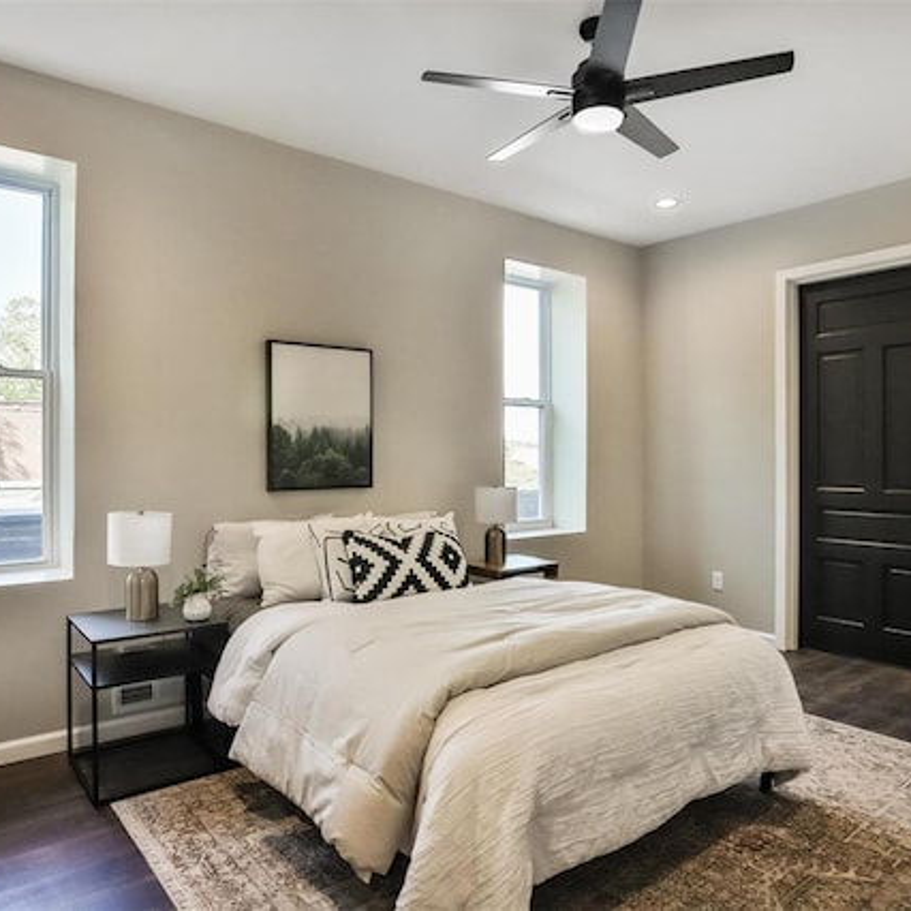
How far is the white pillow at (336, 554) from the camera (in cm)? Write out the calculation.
Edge pixels: (341, 516), (327, 599)
True size ≈ 36.4 cm
Apparent size = √((341 - 327)² + (599 - 516)²) = 84 px
Focal length ≈ 720 px
Distance from the camera = focal length × true size / apparent size = 720 × 36.4 / 84 = 312.0 cm
